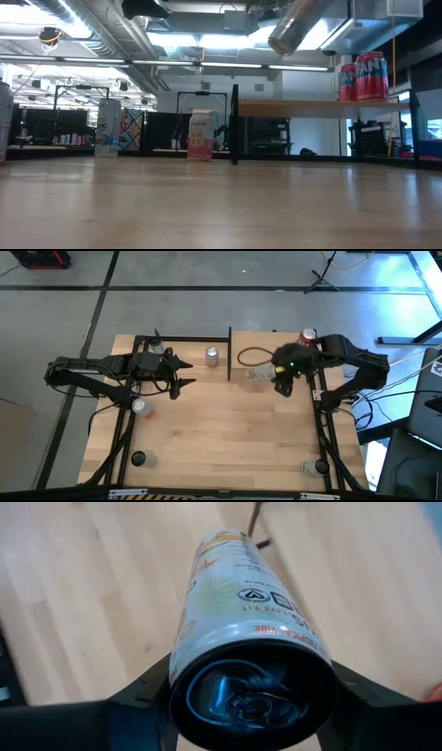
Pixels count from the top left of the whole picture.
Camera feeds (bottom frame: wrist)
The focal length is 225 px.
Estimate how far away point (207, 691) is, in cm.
7.2
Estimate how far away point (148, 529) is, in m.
0.44
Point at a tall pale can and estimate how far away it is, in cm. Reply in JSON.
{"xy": [246, 633], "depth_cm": 6.6}
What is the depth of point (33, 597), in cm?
42.9
